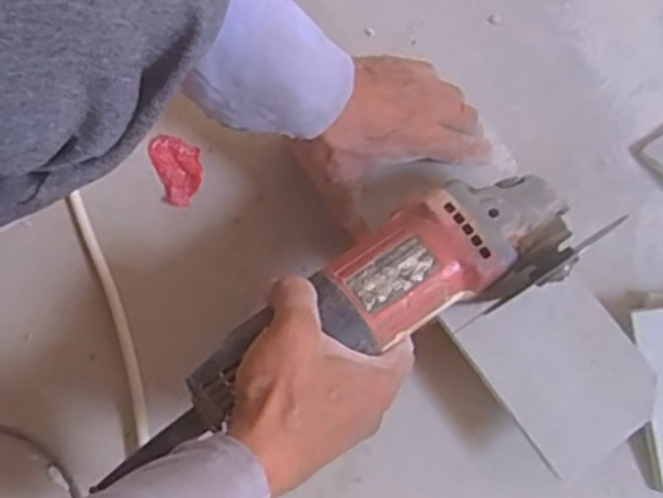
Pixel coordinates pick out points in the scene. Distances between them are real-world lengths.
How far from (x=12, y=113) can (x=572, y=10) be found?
552 mm

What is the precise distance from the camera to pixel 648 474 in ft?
1.72

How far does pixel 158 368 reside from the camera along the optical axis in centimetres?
51.4

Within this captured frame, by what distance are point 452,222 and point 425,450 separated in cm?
17.9

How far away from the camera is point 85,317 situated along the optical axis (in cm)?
51.8

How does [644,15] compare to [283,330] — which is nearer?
[283,330]

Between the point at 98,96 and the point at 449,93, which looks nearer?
the point at 98,96

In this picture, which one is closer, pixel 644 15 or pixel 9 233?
pixel 9 233

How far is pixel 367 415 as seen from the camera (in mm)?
387

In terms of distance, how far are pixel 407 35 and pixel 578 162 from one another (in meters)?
0.18

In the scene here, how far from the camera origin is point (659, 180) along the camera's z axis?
1.959 ft

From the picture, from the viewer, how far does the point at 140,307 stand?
0.53 m

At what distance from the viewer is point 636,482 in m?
0.52

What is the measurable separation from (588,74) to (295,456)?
440 mm

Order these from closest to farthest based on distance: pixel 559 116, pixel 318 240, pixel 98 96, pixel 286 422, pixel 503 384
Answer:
pixel 98 96 → pixel 286 422 → pixel 503 384 → pixel 318 240 → pixel 559 116

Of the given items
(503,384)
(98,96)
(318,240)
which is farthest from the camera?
(318,240)

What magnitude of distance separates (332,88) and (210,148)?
0.556 feet

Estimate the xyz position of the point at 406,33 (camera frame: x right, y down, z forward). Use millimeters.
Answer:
(64, -185, 620)

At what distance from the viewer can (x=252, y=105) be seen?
0.43m

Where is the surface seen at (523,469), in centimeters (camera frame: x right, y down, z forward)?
(13.1, 15.1, 51.2)

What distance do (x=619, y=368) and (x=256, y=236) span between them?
0.868ft

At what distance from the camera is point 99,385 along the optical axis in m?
0.51

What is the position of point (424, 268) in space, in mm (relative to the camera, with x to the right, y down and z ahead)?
(51, 11, 410)
